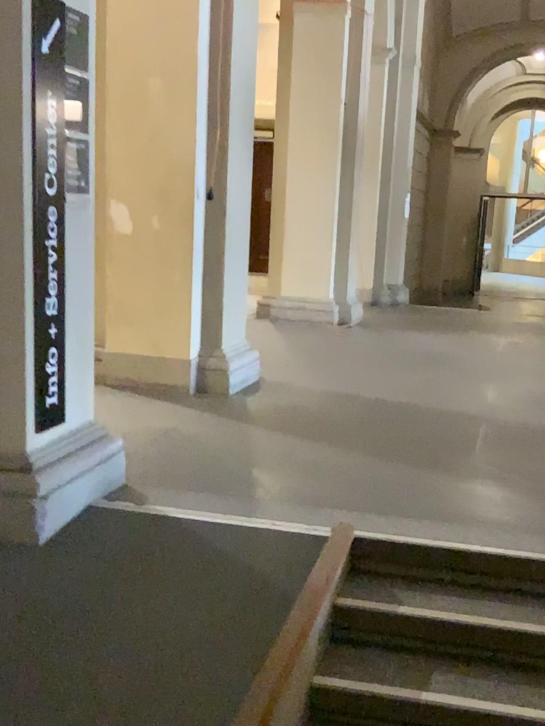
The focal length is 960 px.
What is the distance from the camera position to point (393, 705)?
9.57 ft

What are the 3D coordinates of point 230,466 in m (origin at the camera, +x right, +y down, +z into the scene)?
(-0.19, 0.47, 4.31)

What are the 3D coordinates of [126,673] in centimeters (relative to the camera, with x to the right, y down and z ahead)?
(-39, 84, 258)

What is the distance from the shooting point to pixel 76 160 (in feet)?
11.8

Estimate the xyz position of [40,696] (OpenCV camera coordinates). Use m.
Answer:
(-0.59, 0.86, 2.47)

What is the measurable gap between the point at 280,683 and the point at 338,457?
199 cm

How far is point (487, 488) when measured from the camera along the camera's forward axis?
416 centimetres

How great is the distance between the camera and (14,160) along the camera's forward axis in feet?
10.9

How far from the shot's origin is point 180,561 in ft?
10.7

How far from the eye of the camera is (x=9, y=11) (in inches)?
128

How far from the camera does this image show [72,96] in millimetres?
3528

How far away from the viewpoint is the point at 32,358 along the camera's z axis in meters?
3.48

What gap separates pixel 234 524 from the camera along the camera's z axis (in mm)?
3581
